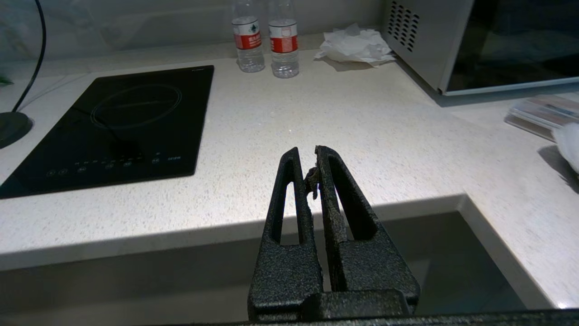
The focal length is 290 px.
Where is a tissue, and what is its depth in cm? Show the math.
Location: (353, 44)
Edge pixels: (324, 39), (390, 49)
Size in the image = sqrt((390 - 324)**2 + (49 - 39)**2) = 67 px
Real size ~ 17.1 cm
Depth = focal length * real size / size in the image = 290 * 17.1 / 67 = 74.0 cm
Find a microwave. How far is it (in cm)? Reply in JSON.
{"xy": [479, 45], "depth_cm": 48.8}
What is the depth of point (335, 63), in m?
0.748
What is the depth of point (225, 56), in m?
0.803
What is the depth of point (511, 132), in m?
0.497
